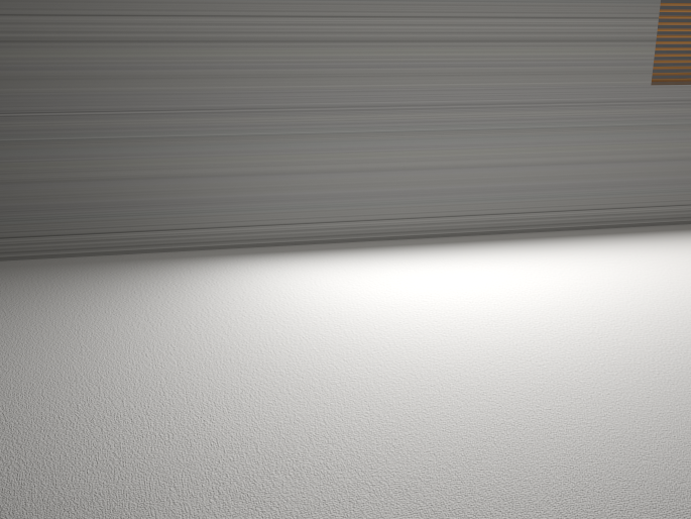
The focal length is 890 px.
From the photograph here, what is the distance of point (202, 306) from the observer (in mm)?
3122

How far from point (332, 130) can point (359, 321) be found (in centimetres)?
98

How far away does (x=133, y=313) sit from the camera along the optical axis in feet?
9.96

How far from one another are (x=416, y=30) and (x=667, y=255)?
1422mm

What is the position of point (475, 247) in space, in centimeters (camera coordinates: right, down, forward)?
(55, -5, 388)

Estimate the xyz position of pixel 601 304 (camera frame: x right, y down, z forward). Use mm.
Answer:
(917, 156, 3313)

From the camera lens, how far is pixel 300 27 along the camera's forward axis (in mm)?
3512

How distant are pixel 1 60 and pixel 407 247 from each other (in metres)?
1.81

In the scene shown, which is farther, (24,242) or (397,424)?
(24,242)

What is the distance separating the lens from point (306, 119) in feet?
11.9

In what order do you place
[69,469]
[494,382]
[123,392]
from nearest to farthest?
[69,469]
[123,392]
[494,382]

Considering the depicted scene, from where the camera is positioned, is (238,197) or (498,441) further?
(238,197)

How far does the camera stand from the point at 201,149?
3.56 meters

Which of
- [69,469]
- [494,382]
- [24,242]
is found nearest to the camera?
[69,469]

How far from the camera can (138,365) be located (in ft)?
8.76

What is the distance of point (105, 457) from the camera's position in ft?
7.18

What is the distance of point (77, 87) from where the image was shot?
333 cm

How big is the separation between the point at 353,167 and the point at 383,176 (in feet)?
0.48

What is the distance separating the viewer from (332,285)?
338 cm

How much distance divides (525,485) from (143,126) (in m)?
2.05

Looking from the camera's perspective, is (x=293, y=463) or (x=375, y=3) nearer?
(x=293, y=463)

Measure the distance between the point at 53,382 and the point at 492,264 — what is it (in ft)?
6.11

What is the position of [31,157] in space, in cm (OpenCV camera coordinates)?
(-122, -39, 337)
